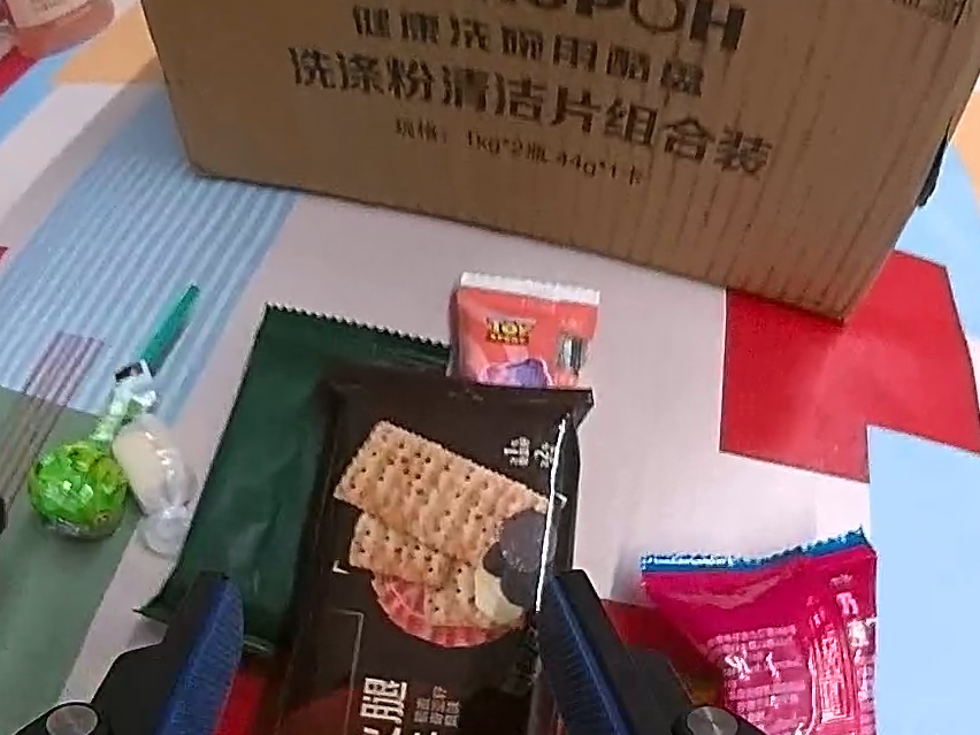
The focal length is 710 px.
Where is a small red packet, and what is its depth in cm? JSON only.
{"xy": [525, 335], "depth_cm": 18.4}
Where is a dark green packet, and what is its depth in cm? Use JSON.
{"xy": [272, 479], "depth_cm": 16.5}
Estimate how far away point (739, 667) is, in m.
0.116
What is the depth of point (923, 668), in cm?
13.2
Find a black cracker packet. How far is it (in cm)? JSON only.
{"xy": [433, 640], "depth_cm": 12.9}
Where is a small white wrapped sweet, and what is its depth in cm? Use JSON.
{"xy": [153, 464], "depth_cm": 17.1}
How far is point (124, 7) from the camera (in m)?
0.357
